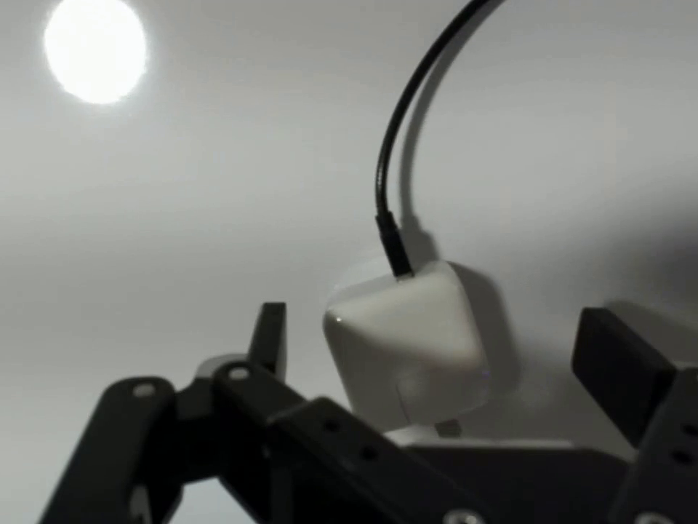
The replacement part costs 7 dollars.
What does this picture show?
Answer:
A black robot gripper is positioned around a white, rounded block-shaped object with a black cable attached, on a pale surface with a bright round glare.
Give me the range from the camera to the spot at pixel column 602, row 482. Reply in plain English.
Answer:
It's roughly 88 millimetres from the lens.
Along the viewing direction, how far away is the spot at pixel column 92, row 235? Reply in plain English.
Answer:
About 195 millimetres from the camera.
What's the distance to the white adapter at column 406, row 348 from the camera position? Reply in plain English.
Answer:
It's 166 millimetres away.
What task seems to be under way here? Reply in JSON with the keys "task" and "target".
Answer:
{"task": "reaching to grasp an object", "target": "white block-shaped object"}
Please report the distance between the lens and the spot at pixel column 345, row 421. Reply in plain English.
Answer:
The depth is 92 millimetres.
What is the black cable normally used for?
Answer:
It is normally used to carry power or data to a device.
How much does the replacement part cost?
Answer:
7 dollars
